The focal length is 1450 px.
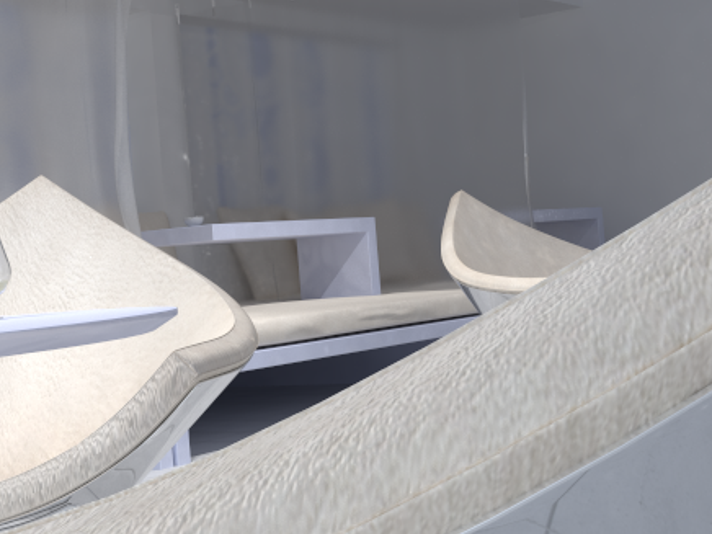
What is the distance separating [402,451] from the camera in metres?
0.36

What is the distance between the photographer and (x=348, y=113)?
264 inches

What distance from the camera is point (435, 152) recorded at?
21.1 ft

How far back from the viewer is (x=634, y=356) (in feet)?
1.18

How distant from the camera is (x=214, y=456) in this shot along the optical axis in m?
0.39

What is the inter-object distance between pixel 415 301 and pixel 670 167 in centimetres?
356

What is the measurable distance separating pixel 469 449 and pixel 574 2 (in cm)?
860

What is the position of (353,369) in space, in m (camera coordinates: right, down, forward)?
(-0.01, 0.47, 6.69)

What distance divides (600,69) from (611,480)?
8584 mm

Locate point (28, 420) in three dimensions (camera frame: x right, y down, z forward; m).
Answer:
(-0.52, 0.24, 2.38)

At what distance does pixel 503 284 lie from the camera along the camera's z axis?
401 centimetres

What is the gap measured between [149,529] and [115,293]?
6.93 feet

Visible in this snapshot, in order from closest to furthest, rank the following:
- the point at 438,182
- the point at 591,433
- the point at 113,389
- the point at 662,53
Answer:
the point at 591,433 → the point at 113,389 → the point at 438,182 → the point at 662,53

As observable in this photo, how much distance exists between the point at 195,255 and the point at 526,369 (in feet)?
23.3

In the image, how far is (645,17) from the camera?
8.53 meters

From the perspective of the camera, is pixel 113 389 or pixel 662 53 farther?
pixel 662 53

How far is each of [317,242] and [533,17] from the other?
3.01 metres

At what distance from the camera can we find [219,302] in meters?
2.30

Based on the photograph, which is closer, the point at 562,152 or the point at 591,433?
the point at 591,433

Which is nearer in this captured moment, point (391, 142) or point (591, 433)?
point (591, 433)

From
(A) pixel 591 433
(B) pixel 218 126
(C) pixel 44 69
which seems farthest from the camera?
(B) pixel 218 126

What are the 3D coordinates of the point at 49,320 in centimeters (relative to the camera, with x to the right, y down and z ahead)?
(-26, 5, 128)

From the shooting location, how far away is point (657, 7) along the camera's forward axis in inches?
334
